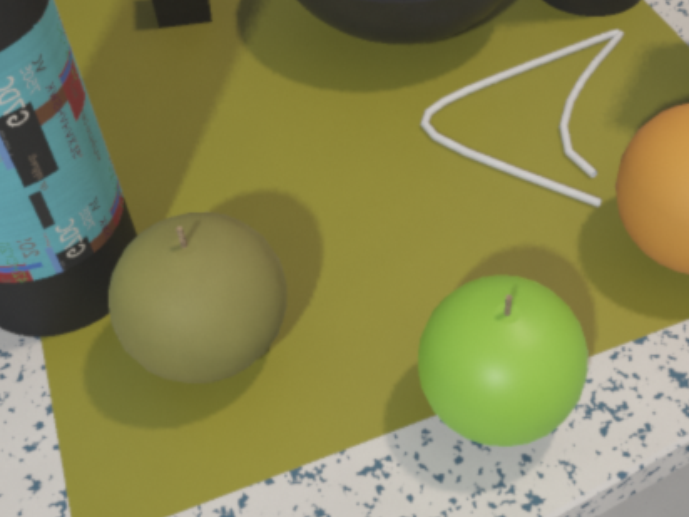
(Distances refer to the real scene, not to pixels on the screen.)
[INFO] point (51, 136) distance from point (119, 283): 6.3 centimetres.
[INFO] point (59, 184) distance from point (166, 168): 12.6 centimetres.
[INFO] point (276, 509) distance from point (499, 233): 17.3 centimetres.
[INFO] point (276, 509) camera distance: 37.7 centimetres.
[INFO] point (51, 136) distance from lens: 36.6 centimetres.
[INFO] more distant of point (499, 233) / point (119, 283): Point (499, 233).
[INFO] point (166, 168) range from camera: 50.5 centimetres.
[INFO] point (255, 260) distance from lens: 38.4 centimetres.
